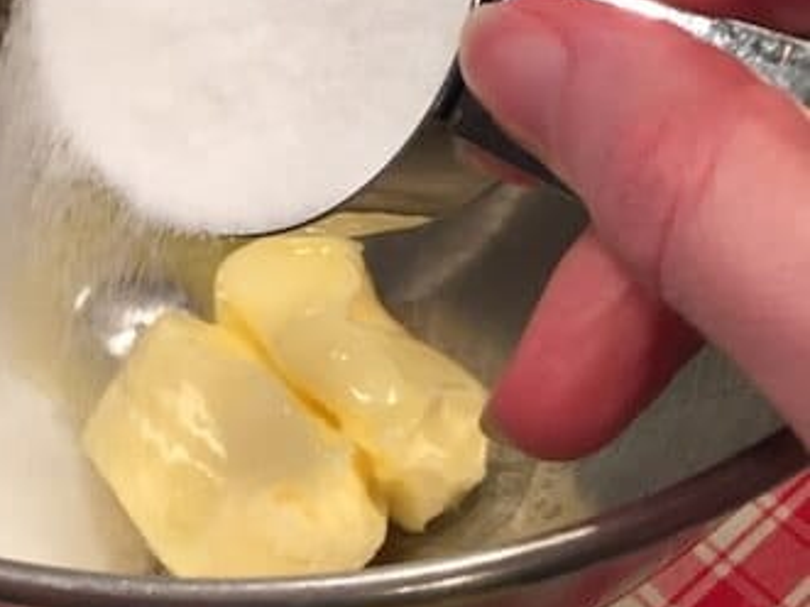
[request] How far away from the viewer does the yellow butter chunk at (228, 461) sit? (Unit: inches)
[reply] Maybe 16.7 inches.
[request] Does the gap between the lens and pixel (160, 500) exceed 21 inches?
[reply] No.
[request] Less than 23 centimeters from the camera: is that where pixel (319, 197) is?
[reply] No.
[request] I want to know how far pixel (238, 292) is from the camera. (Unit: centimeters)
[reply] Close to 46.0 centimeters.
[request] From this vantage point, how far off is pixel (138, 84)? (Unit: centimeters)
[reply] The camera is 44.9 centimeters from pixel (138, 84).
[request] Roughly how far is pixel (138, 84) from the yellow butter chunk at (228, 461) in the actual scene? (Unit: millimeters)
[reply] Straight line: 63 millimeters.
